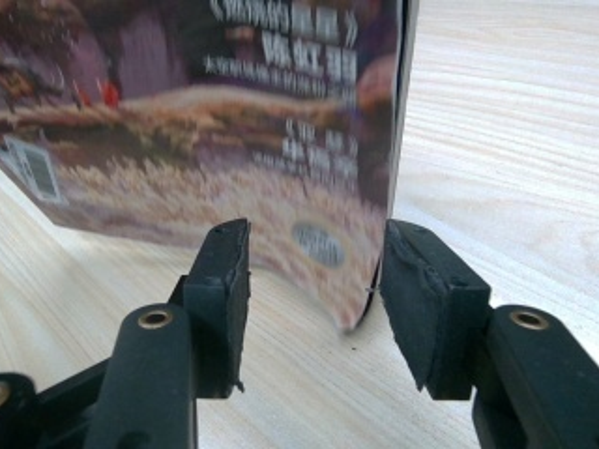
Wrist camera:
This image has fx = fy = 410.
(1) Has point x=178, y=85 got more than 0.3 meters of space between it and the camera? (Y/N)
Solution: N
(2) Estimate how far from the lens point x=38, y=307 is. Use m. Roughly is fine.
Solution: The camera is 0.22 meters from point x=38, y=307.
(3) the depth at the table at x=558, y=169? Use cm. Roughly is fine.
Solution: The depth is 22 centimeters.
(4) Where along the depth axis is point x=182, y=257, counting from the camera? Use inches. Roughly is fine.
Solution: Depth: 9 inches.
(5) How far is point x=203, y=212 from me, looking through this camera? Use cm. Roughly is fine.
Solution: 18 centimeters.
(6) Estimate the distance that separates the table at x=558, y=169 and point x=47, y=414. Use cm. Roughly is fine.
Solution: About 24 centimeters.
